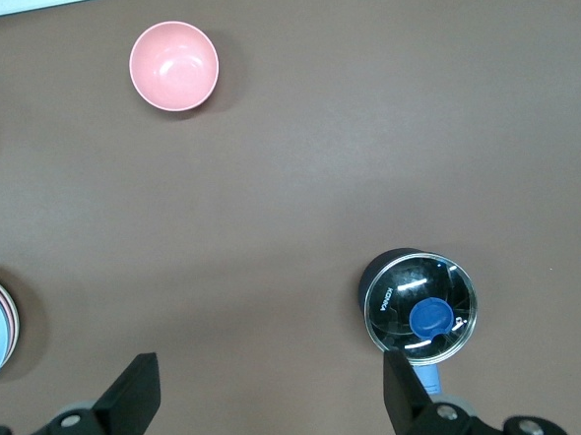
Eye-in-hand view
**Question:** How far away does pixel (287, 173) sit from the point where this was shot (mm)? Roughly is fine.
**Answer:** 645

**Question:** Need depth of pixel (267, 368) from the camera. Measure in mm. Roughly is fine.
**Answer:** 660

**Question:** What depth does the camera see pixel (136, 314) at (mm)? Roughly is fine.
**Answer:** 660

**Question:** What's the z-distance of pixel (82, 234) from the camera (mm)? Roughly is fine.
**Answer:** 656

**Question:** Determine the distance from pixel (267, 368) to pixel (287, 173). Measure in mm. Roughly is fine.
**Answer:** 339

